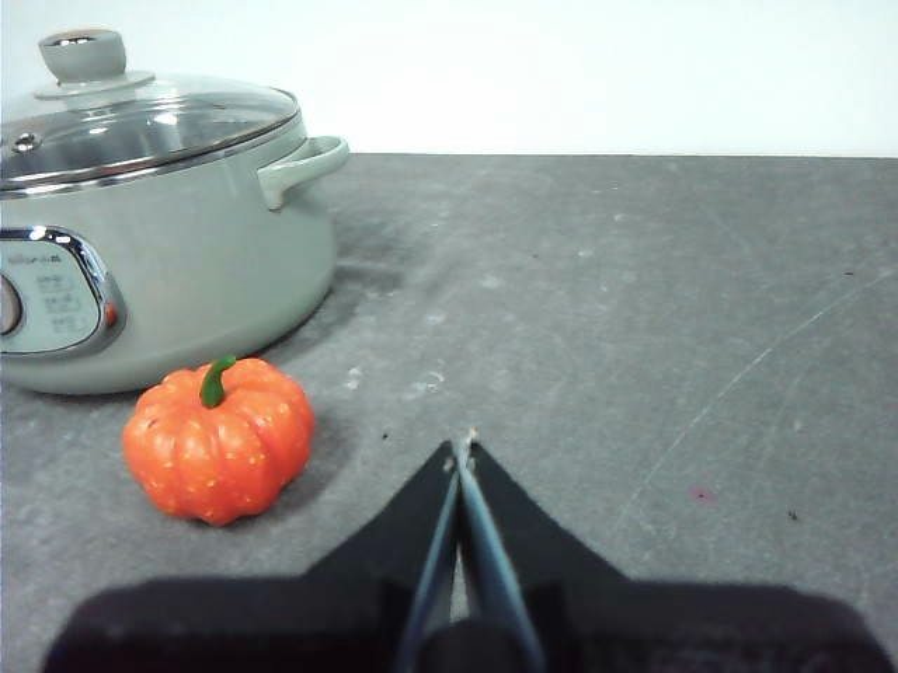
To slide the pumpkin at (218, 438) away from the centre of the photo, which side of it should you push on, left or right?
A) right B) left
A
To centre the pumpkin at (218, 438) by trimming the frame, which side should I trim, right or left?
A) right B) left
A
